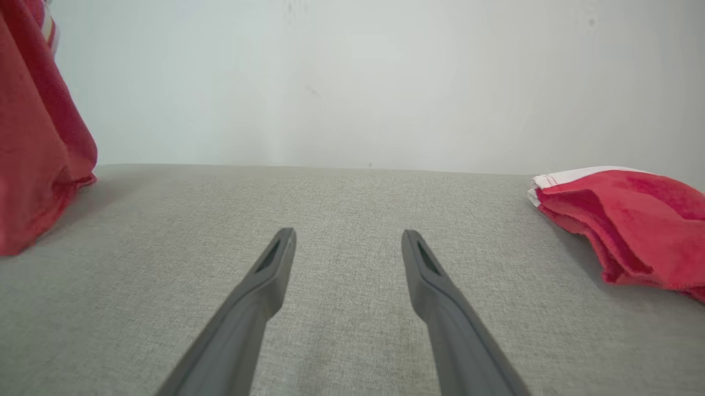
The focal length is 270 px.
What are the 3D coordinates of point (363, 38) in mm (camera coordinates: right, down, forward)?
(25, -319, 539)

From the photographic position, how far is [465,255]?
223 mm

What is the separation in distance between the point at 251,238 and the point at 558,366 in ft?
0.799

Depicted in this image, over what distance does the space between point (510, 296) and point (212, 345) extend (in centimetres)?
19.5

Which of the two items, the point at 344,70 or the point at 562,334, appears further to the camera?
the point at 344,70

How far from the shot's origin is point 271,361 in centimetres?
15.9

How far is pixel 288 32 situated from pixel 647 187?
0.615 m

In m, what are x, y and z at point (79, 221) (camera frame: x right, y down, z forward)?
(-0.303, 0.028, 0.291)

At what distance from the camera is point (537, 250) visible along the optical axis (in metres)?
0.226

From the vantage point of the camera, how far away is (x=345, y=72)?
22.76 inches

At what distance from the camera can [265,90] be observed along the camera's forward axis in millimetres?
629

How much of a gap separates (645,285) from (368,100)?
0.530m

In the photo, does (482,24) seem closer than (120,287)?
No

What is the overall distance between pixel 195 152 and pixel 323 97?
0.419 meters

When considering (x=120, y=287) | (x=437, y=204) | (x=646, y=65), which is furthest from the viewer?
(x=646, y=65)

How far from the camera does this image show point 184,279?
0.214m

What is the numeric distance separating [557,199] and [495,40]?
40.1 cm

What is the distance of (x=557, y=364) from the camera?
5.95 inches

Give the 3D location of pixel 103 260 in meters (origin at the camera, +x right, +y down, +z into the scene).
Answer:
(-0.221, 0.057, 0.235)

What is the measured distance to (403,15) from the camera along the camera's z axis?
509 mm

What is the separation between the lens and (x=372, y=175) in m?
0.355

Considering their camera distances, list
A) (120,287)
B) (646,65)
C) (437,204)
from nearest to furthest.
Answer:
(120,287) < (437,204) < (646,65)
